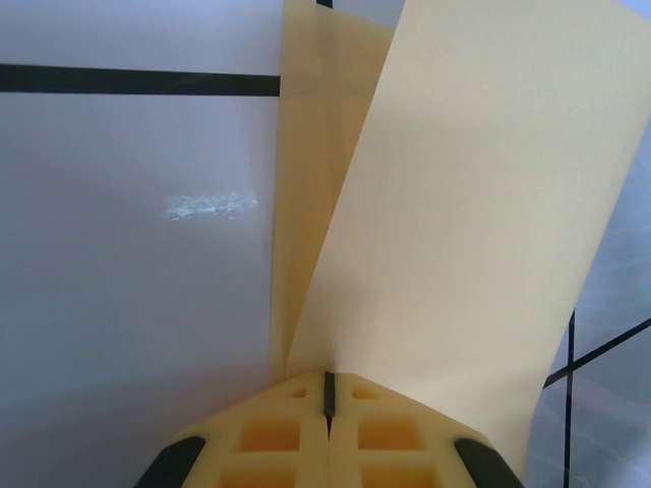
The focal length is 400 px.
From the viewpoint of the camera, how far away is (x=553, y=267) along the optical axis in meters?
0.14

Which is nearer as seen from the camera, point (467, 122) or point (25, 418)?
point (25, 418)

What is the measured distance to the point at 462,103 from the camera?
0.10 meters

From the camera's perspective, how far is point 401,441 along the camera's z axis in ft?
0.24

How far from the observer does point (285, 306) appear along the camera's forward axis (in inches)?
3.35

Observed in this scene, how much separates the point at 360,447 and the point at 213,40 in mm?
77

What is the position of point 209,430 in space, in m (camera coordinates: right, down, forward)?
(-0.019, 0.031, 0.066)

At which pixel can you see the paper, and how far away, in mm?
(458,224), 106 mm

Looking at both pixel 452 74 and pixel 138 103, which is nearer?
pixel 138 103

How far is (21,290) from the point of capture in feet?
0.20

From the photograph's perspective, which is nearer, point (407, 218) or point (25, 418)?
point (25, 418)

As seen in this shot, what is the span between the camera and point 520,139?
0.12 metres

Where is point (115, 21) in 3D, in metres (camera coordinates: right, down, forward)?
(-0.033, -0.036, 0.064)

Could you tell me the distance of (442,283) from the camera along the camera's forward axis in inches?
4.18

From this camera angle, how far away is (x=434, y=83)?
9.6 centimetres

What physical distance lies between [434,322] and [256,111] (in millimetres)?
69

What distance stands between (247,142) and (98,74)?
0.087 ft
